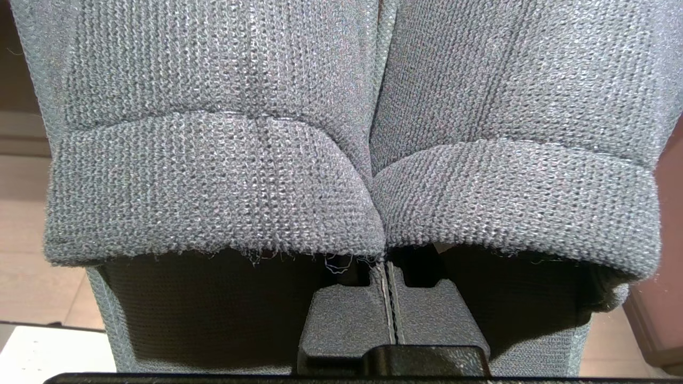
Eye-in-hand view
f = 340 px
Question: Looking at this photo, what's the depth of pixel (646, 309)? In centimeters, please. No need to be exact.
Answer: 74 centimeters from the camera.

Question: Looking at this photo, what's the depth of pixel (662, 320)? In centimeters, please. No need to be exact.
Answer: 70 centimeters from the camera.

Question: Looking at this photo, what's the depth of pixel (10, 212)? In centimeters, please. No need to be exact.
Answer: 75 centimeters from the camera.

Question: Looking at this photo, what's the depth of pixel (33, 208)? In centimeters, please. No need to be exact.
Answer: 77 centimeters from the camera.

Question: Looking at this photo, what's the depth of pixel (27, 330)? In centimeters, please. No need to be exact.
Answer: 41 centimeters from the camera.

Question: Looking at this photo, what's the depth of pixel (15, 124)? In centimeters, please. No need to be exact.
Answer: 80 centimeters from the camera.

